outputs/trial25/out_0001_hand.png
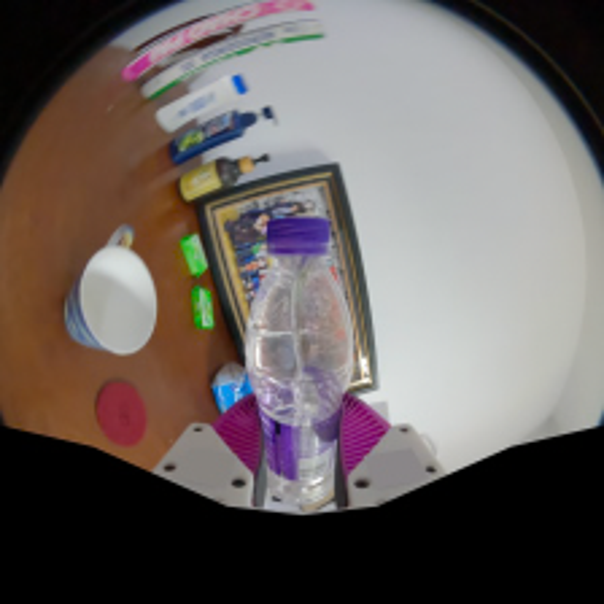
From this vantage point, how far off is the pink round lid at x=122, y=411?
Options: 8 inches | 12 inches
8 inches
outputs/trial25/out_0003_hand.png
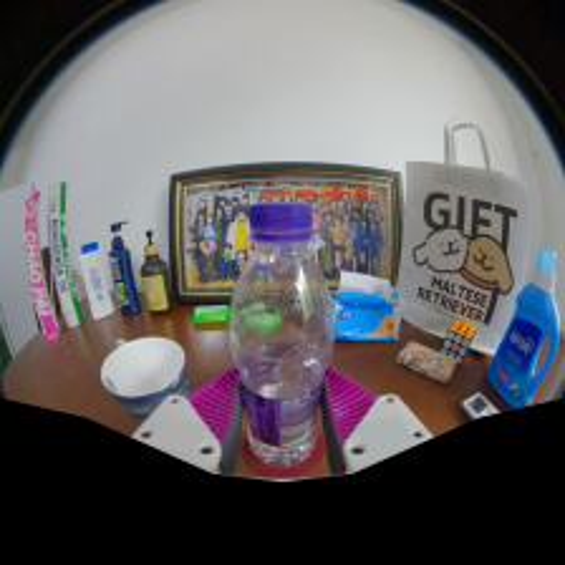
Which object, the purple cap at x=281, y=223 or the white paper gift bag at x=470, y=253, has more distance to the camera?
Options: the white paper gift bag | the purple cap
the white paper gift bag
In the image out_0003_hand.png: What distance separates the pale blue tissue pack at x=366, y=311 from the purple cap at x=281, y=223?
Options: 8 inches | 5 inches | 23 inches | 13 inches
13 inches
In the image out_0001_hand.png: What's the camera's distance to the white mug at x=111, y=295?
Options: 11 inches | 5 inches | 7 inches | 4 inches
7 inches
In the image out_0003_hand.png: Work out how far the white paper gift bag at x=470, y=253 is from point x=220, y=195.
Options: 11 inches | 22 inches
22 inches
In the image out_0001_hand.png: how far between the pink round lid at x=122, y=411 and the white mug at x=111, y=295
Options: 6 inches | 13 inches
6 inches
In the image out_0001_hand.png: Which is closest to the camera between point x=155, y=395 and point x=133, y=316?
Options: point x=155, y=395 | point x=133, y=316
point x=133, y=316
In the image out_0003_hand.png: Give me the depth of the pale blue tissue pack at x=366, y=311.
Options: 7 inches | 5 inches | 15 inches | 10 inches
15 inches
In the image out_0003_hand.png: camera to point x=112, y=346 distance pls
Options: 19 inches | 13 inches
13 inches
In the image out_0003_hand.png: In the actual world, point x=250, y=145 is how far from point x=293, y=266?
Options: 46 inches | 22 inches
22 inches
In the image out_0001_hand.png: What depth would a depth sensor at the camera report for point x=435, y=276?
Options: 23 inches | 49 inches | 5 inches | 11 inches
23 inches
